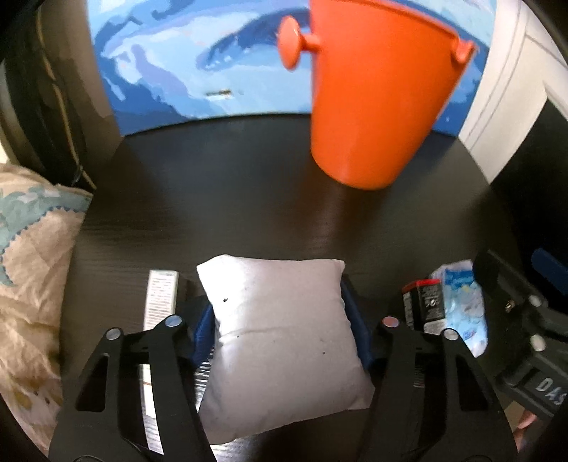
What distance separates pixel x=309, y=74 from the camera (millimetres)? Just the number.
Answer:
187
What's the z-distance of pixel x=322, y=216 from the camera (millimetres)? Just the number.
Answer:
161
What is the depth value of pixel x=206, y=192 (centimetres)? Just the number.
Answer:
17.1
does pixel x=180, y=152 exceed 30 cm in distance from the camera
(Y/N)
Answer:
N.
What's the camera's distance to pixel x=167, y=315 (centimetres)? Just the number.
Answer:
10.4
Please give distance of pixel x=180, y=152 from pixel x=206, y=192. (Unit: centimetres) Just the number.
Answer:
6.8
